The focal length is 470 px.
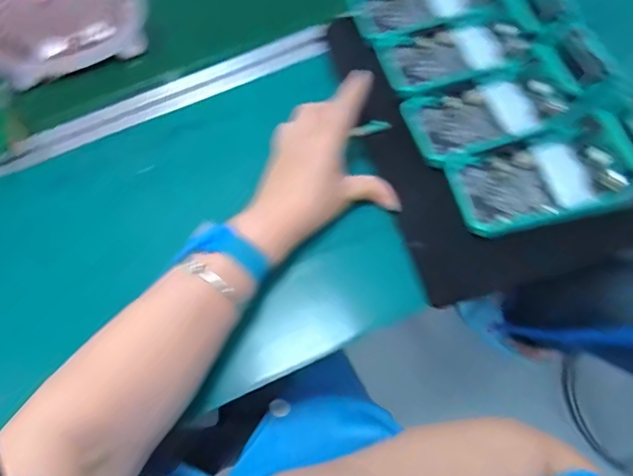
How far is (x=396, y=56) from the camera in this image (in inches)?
19.49

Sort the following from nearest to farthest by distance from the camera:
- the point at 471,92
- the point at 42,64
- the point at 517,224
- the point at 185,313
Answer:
the point at 185,313
the point at 517,224
the point at 471,92
the point at 42,64

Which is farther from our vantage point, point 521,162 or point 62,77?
point 62,77

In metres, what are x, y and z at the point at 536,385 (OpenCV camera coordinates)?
(0.522, 0.351, 1.117)

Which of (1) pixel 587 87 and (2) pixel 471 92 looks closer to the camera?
(1) pixel 587 87

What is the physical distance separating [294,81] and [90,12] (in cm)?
22.9

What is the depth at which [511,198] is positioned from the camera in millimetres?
419

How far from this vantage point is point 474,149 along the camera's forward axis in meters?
0.435

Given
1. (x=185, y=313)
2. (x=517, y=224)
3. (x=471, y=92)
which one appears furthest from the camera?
(x=471, y=92)

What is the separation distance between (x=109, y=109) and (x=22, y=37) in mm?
116

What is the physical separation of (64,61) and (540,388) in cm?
114.2

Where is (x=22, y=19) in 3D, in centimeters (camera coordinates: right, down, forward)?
(-30.5, -22.6, 48.8)

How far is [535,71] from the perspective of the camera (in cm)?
45.7

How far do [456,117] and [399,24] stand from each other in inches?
5.30

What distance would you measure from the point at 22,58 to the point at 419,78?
42.8 cm

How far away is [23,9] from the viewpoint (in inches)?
19.00

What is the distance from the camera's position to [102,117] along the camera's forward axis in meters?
0.505

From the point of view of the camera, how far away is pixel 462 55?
1.567ft

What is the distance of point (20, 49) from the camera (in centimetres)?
50.7

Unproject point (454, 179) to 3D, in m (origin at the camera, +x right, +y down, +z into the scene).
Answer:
(0.126, -0.053, 0.428)

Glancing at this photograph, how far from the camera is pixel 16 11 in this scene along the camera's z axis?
48.1 cm

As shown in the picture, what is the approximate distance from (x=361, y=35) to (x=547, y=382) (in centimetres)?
94.6
